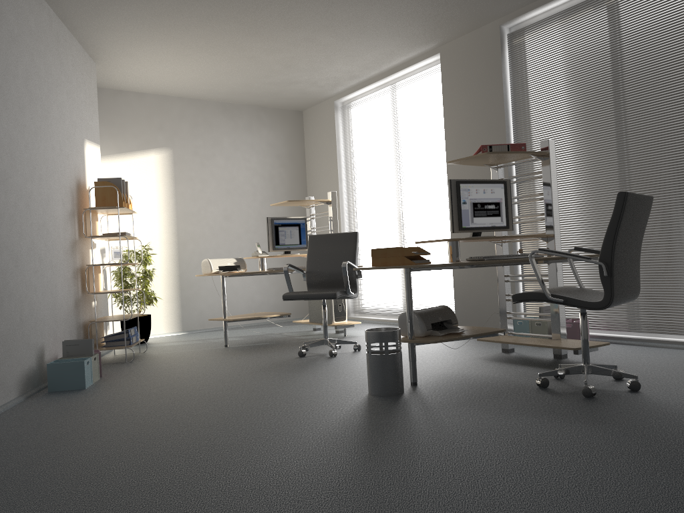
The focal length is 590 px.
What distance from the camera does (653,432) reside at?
7.99 feet

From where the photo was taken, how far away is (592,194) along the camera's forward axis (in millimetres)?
4964

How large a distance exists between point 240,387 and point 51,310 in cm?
172

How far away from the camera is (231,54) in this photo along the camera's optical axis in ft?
20.1

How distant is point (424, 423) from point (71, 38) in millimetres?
4754

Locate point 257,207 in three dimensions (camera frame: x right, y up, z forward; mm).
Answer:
(-1151, 669, 8071)

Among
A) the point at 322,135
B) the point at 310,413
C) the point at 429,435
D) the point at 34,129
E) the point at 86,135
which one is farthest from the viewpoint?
the point at 322,135

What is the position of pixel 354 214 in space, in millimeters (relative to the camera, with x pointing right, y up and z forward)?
(162, 557, 7779)

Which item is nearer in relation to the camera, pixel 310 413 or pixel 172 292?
pixel 310 413

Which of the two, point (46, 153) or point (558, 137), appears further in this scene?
point (558, 137)

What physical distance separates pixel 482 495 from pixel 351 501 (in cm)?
42

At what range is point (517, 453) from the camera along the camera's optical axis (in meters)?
2.27

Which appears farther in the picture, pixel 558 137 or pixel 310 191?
pixel 310 191

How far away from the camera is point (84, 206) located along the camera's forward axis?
18.0 feet

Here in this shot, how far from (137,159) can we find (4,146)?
3.42 meters

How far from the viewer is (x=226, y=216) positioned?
781cm

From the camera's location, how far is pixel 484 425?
105 inches

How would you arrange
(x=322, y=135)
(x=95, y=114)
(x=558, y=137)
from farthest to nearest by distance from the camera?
(x=322, y=135)
(x=95, y=114)
(x=558, y=137)

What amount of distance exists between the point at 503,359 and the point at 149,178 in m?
4.91

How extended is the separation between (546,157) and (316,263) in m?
2.18

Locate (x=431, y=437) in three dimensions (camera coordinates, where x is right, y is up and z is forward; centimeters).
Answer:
(38, -78, 254)

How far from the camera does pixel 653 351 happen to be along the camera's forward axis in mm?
4320

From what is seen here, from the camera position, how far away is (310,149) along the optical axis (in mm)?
8429
